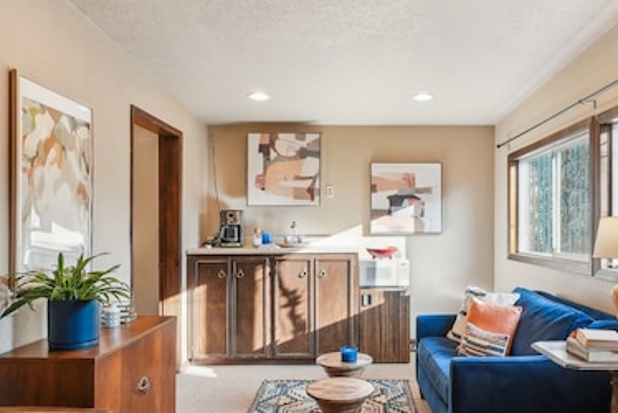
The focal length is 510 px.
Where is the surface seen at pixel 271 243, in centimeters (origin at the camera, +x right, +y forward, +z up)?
(-36, 518, -38)

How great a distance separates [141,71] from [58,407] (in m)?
2.44

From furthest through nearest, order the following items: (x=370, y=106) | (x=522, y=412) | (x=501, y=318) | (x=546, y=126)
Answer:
(x=370, y=106), (x=546, y=126), (x=501, y=318), (x=522, y=412)

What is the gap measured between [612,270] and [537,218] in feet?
5.03

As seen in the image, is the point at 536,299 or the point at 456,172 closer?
the point at 536,299

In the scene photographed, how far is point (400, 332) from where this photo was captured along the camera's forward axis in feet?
15.3

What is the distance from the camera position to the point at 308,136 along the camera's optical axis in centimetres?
543

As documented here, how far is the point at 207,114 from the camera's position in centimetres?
514

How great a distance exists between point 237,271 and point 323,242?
3.32 ft

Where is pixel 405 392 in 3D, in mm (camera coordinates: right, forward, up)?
(747, 3782, -1423)

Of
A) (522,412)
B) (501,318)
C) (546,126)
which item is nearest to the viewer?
(522,412)

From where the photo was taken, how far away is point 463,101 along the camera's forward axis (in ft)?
14.6

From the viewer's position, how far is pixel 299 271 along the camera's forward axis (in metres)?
4.76

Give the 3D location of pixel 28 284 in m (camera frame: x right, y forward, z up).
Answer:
(-1.22, 2.35, -0.35)

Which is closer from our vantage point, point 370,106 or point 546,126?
point 546,126

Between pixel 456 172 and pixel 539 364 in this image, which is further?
pixel 456 172

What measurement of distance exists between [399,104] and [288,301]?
2076mm

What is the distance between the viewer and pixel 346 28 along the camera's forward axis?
294 cm

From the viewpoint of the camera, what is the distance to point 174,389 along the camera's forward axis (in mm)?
2993

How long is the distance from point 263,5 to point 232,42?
57 cm

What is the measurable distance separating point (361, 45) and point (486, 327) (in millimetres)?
1934

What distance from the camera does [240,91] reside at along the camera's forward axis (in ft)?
14.1

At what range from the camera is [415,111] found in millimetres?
4845
